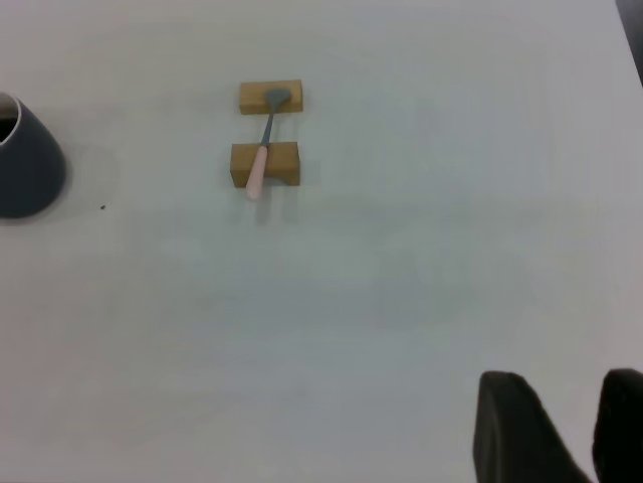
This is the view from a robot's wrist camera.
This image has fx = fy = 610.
what depth is pixel (x=98, y=101) at
[millimetres] Reply in plain English.
Judging by eye, pixel (x=98, y=101) is 626 mm from the camera.
camera to pixel (x=528, y=202) distance pls
[millimetres] Reply in plain English.
The distance between the lens and pixel (x=528, y=202) is 551 mm.
Based on this photo, what's the distance between pixel (x=485, y=314) and pixel (x=121, y=54), in millimetres? Reply in plain English.
The distance separating pixel (x=485, y=314) and pixel (x=121, y=54) is roughly 461 mm.
Next, the distance between pixel (x=98, y=101) and pixel (x=453, y=159). [millimetres] Reply in plain English.
From pixel (x=98, y=101) to pixel (x=453, y=159) it is 360 mm.
Pixel (x=281, y=30): how much farther than pixel (x=453, y=159), in millimetres? Reply in plain English.
The depth of pixel (x=281, y=30) minus the depth of pixel (x=453, y=159) comes out to 91 mm.
How far apart, point to point, are pixel (x=281, y=30) and pixel (x=528, y=202), in millimetres? Reply in plain English.
distance from pixel (x=281, y=30) to pixel (x=528, y=202) is roughly 322 mm
